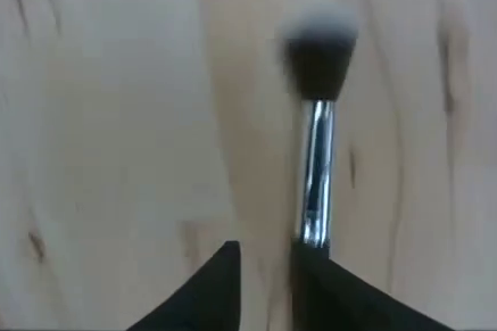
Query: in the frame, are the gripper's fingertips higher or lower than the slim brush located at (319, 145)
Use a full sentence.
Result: In the frame, the gripper's fingertips appear lower than the slim brush located at (319, 145).
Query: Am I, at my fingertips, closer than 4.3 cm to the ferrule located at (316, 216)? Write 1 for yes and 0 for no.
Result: 1
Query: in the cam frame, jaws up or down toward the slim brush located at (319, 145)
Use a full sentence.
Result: Aiming the end effector at the slim brush located at (319, 145) requires, in the camera image, a move up.
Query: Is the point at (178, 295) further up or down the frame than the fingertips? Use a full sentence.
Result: The point at (178, 295) is further down in the frame.
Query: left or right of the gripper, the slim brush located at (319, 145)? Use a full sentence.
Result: Relative to the end effector, the slim brush located at (319, 145) falls on the right.
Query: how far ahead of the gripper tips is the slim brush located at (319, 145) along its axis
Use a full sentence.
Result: In the gripper's forward direction, the gap from the tips to the slim brush located at (319, 145) measures 2.7 cm.
